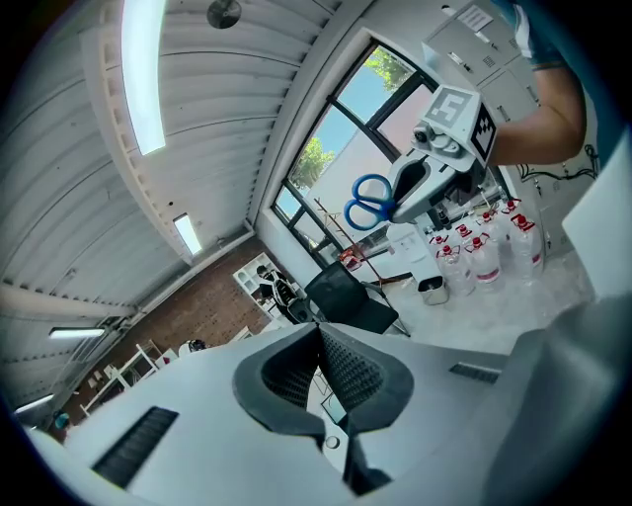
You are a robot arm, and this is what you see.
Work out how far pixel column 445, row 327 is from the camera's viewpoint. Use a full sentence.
The estimated depth of pixel column 445, row 327 from the camera is 43.5 in.
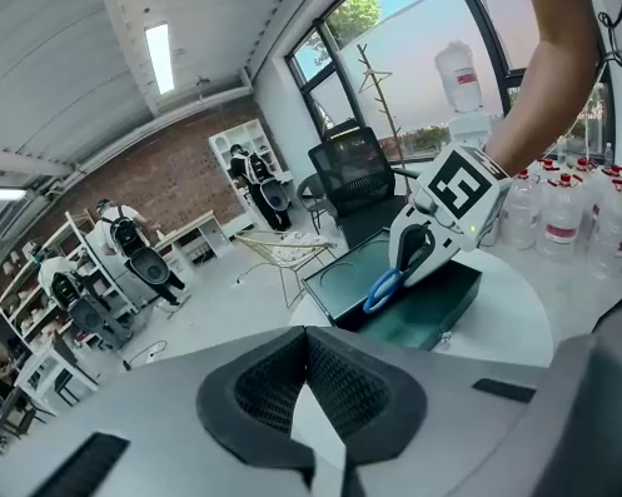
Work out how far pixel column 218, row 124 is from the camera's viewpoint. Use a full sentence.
The estimated depth of pixel column 218, row 124 from the camera is 126.1 in.
